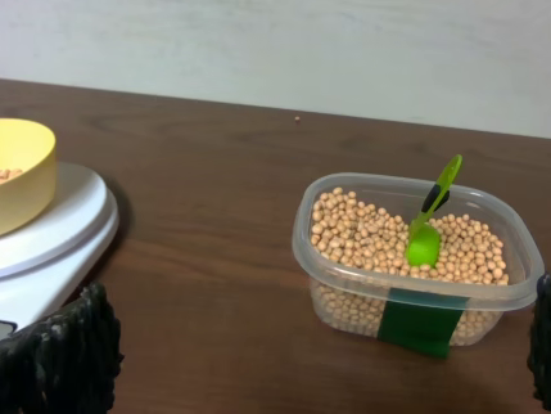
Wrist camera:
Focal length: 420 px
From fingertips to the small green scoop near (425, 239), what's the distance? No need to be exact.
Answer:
Around 21 cm, I'd say.
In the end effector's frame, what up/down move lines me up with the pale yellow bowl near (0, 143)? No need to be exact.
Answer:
Move the gripper 4 cm down.
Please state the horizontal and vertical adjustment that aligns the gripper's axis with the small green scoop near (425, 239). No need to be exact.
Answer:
Shift 8 cm right and 9 cm down.
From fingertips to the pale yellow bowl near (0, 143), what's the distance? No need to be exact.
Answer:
Around 36 cm, I'd say.
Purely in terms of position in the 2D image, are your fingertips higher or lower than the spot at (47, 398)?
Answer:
The fingertips are higher in the 2D image.
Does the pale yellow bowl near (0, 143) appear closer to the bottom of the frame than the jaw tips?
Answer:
No.
